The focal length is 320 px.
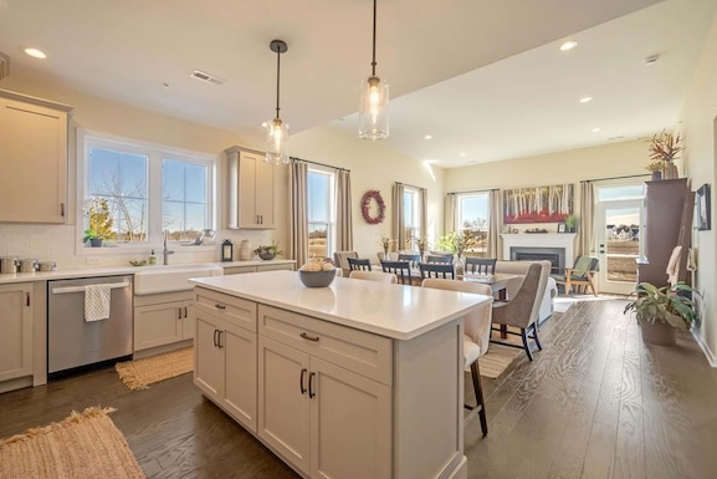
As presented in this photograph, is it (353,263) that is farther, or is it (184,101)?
(353,263)

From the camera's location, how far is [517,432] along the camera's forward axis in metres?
2.12

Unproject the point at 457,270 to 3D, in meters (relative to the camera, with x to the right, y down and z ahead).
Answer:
(1.25, 0.40, 4.13)

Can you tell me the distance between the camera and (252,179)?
4.39 m

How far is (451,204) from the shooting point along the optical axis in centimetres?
932

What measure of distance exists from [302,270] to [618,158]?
799cm

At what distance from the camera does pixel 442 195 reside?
9400mm

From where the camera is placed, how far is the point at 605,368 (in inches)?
122

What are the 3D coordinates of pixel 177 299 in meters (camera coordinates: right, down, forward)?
(-1.97, 0.65, 3.40)

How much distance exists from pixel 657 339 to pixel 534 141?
14.5 feet

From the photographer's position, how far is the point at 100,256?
3.39 meters

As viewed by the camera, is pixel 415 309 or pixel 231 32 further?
pixel 231 32

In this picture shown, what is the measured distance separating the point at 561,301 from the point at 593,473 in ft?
17.3

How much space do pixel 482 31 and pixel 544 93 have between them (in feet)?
9.16

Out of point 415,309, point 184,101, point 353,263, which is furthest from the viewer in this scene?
point 353,263

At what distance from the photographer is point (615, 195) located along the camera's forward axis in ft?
23.9

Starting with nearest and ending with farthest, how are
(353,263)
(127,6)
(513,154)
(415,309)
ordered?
(415,309), (127,6), (353,263), (513,154)

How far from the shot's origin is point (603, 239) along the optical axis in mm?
7421

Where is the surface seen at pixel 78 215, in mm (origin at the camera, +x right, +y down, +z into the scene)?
(-2936, -246, 3255)

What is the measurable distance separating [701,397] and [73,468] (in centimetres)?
427

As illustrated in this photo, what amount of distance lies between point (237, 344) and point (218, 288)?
0.41m

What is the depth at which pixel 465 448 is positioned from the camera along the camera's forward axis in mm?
1965
